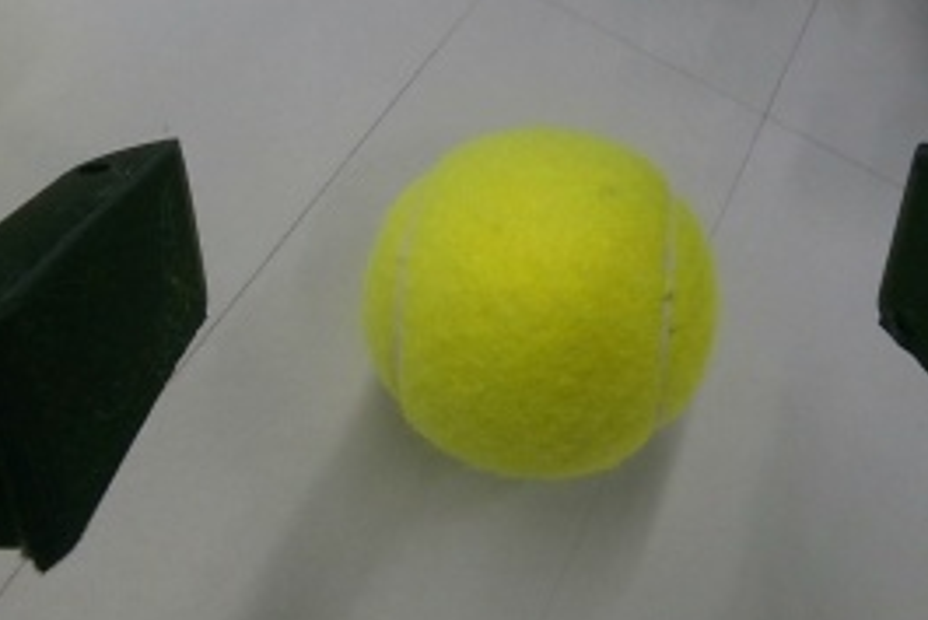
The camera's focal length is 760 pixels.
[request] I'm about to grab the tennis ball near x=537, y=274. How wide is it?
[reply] It measures about 0.062 metres.
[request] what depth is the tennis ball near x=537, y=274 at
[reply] The tennis ball near x=537, y=274 sits about 0.119 metres away.
